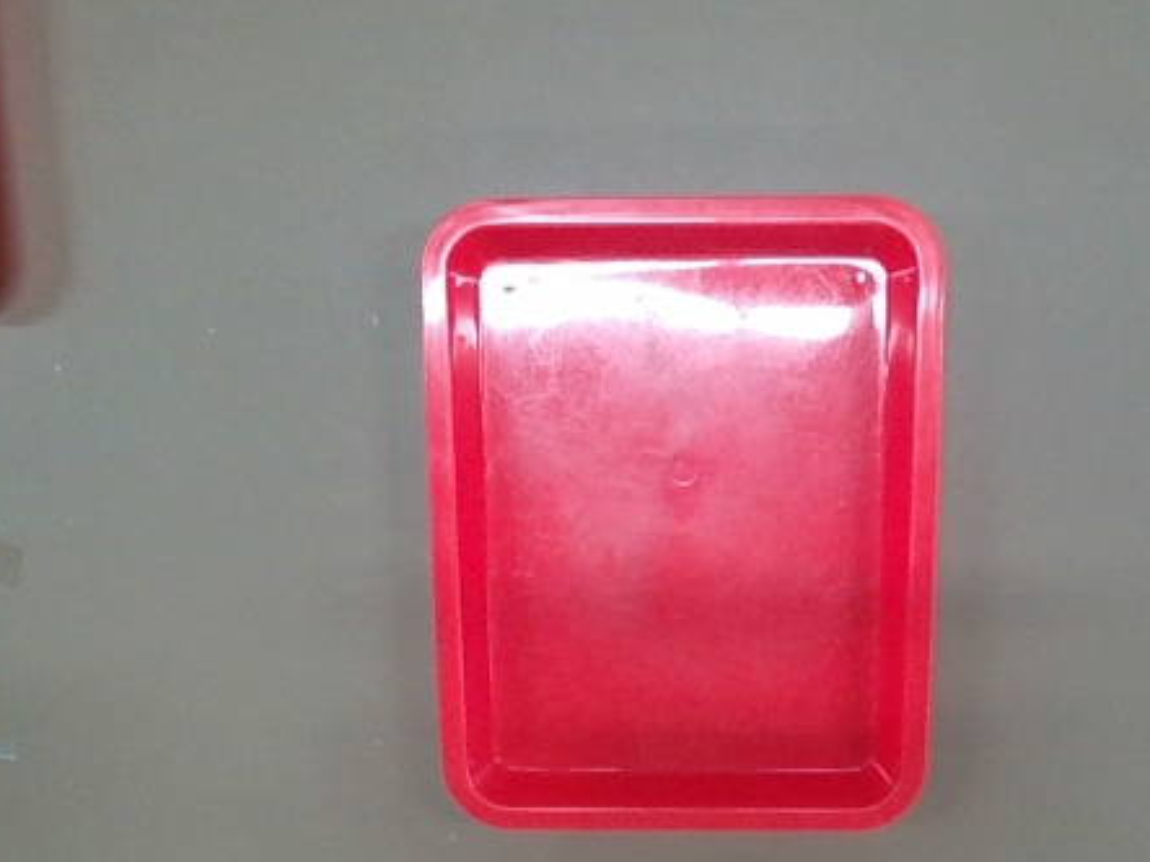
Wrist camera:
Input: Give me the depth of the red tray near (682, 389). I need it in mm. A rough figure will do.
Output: 539 mm
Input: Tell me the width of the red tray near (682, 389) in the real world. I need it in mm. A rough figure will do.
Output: 260 mm
